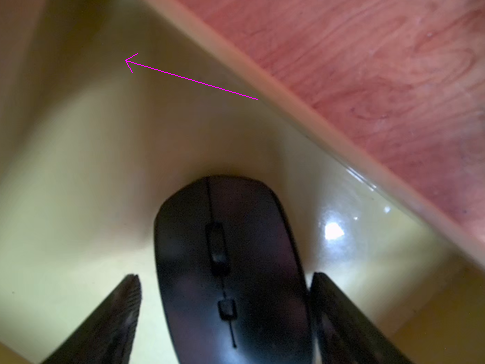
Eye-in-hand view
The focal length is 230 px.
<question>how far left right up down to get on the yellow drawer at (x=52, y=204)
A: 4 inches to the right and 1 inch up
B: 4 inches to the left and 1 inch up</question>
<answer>B</answer>
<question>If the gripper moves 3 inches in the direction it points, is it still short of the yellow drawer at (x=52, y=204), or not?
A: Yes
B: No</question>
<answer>B</answer>
